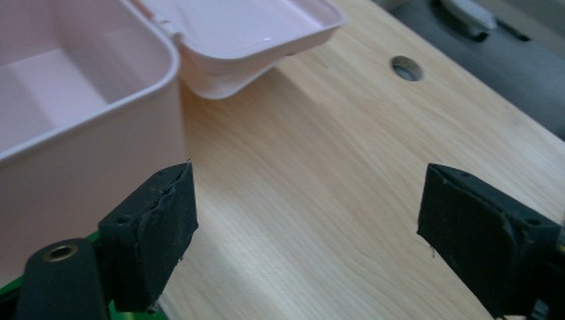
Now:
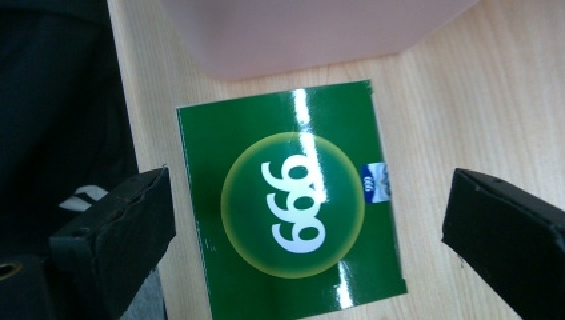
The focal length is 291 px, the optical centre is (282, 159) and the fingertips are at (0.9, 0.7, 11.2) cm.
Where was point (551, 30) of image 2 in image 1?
[275, 122]
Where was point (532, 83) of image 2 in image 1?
[282, 155]
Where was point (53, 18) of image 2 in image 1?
out of view
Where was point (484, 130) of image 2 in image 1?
[268, 199]
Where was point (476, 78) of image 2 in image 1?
[244, 170]
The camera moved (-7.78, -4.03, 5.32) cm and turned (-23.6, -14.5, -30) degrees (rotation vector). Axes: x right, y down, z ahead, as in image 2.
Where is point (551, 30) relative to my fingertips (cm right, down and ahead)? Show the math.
In image 1: (275, 122)
Lens distortion: small
Without the rotation = (275, 122) rotated by (23.6, 14.5, 30) degrees = (411, 10)
Shift in x = 411 - 551 = -140 px
Pixels from centre = 411 - 282 = 129 px
Depth = (focal length * move right - pixels from centre * move ahead) / shift = (291 * (-7.78) - 129 * 5.32) / (-140) = (-2263.98 - 686.28) / (-140) = -2950.26 / (-140) = 21.1 cm
Right of the camera ~ 19.6 cm
Down from the camera ~ -9.5 cm
From the fingertips = (right, down, depth) - fingertips = (19.6, -9.5, 21.1) - (0.9, 0.7, 11.2) = (18.7, -10.2, 9.9) cm
Between the fingers? no
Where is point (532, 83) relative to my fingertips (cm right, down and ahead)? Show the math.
In image 1: (282, 155)
Lens distortion: small
Without the rotation = (282, 155) rotated by (23.6, 14.5, 30) degrees = (395, 52)
Shift in x = 395 - 532 = -137 px
Pixels from centre = 395 - 282 = 113 px
Depth = (focal length * move right - pixels from centre * move ahead) / shift = (291 * (-7.78) - 113 * 5.32) / (-137) = (-2263.98 - 601.16) / (-137) = -2865.14 / (-137) = 20.9 cm
Right of the camera ~ 18.2 cm
Down from the camera ~ -5.5 cm
From the fingertips = (right, down, depth) - fingertips = (18.2, -5.5, 20.9) - (0.9, 0.7, 11.2) = (17.3, -6.2, 9.7) cm
Between the fingers? no
